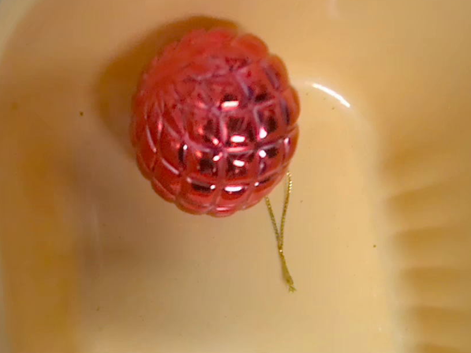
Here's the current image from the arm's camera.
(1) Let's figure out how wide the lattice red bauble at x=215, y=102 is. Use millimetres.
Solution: approximately 54 mm
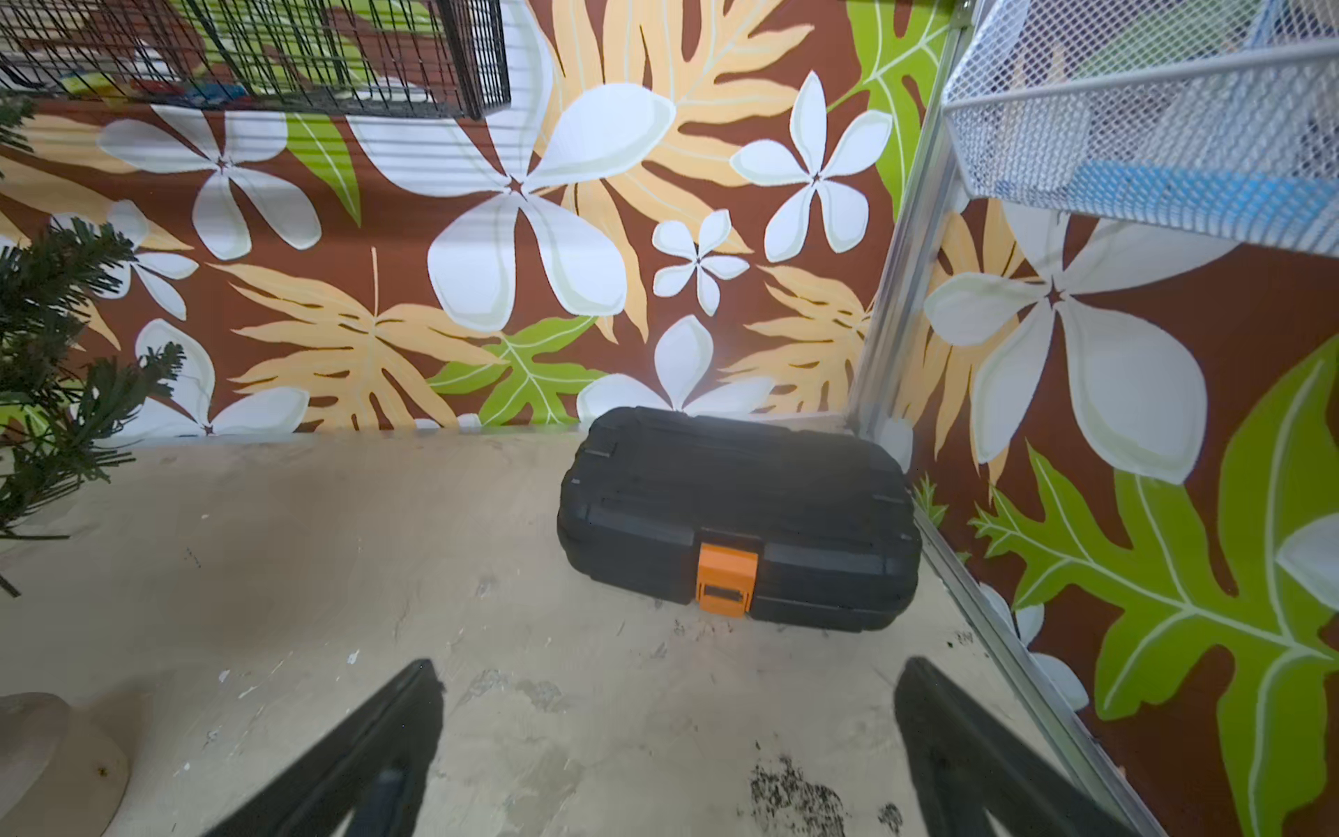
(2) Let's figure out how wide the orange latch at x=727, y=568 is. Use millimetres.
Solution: approximately 36 mm
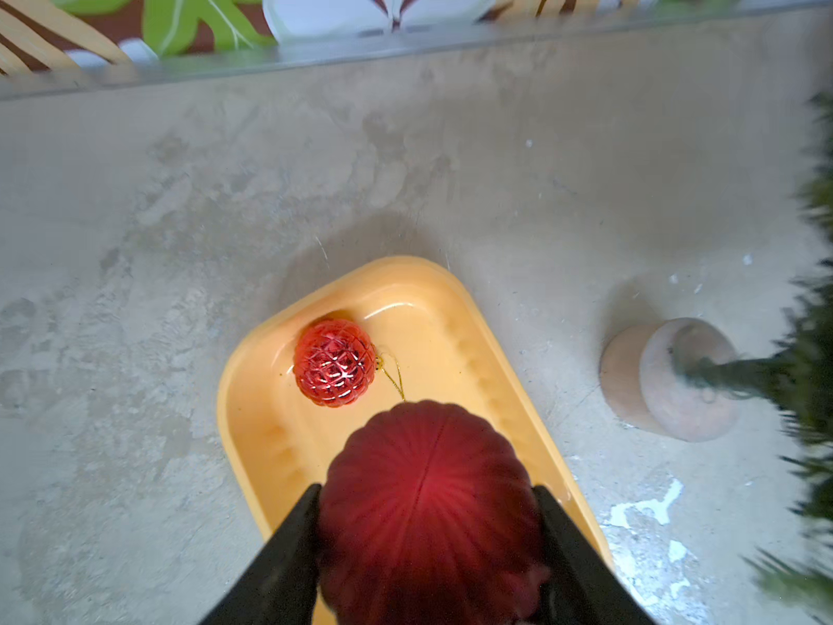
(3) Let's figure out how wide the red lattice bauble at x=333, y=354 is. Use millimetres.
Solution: approximately 52 mm
